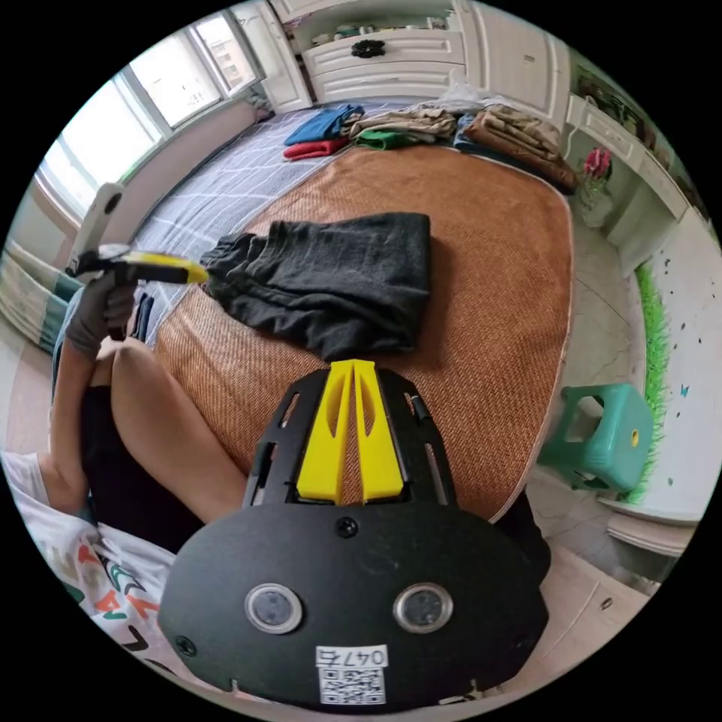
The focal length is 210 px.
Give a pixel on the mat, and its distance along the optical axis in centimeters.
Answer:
(480, 256), 30.0 centimeters

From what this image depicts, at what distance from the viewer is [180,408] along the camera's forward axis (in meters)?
0.261

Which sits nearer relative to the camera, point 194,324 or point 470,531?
point 470,531

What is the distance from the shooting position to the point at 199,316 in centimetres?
36.2

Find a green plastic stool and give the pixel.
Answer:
(602, 436)

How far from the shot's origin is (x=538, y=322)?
25.1 cm

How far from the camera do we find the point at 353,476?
0.226 m

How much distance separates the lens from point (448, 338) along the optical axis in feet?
0.857

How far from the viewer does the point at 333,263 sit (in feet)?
0.990

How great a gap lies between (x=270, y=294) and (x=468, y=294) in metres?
0.301

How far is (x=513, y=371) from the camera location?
237 millimetres

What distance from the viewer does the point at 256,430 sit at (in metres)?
0.271

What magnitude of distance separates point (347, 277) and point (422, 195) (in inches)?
12.55

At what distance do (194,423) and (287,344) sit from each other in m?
0.198

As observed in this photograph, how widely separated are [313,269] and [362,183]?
0.338 metres

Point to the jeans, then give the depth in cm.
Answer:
[332,274], 29.2 cm

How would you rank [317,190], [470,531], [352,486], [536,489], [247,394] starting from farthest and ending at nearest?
[536,489], [317,190], [247,394], [352,486], [470,531]

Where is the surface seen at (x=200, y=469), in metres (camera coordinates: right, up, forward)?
(-0.219, -0.137, 0.214)

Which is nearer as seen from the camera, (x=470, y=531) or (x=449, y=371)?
(x=470, y=531)

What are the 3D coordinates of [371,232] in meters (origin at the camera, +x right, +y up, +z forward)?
(0.014, 0.212, 0.293)
